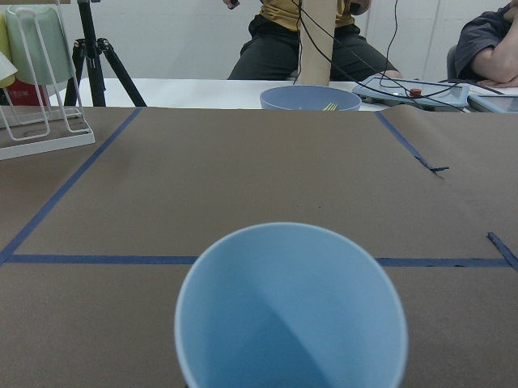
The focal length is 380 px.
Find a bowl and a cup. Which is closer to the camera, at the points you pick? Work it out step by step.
Bowl: pixel (294, 97), depth ≈ 79.7 cm
Cup: pixel (26, 18), depth ≈ 44.1 cm
Depths: 44.1 < 79.7
Closer: cup
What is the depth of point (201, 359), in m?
0.150
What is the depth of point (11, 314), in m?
0.244
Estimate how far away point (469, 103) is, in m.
1.021
